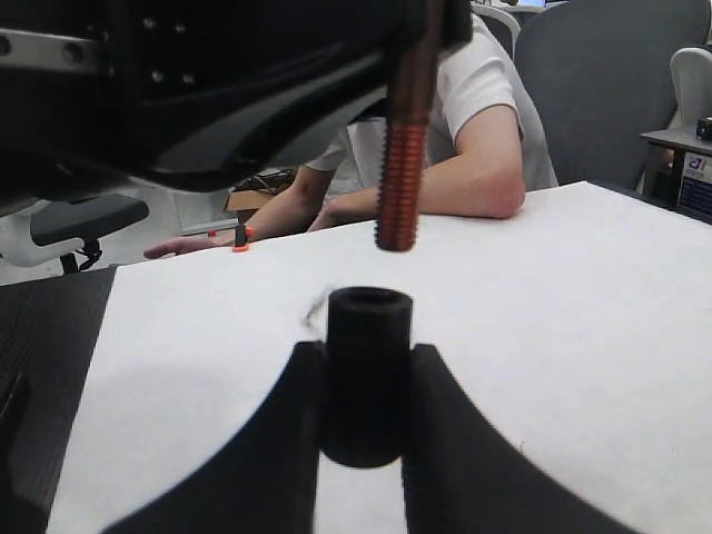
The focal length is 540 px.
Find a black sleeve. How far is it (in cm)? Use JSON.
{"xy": [367, 335], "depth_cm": 9.9}
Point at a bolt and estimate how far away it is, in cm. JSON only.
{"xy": [401, 177], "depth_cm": 9.9}
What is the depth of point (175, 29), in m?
0.115
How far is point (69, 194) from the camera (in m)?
0.167
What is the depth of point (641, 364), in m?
0.347
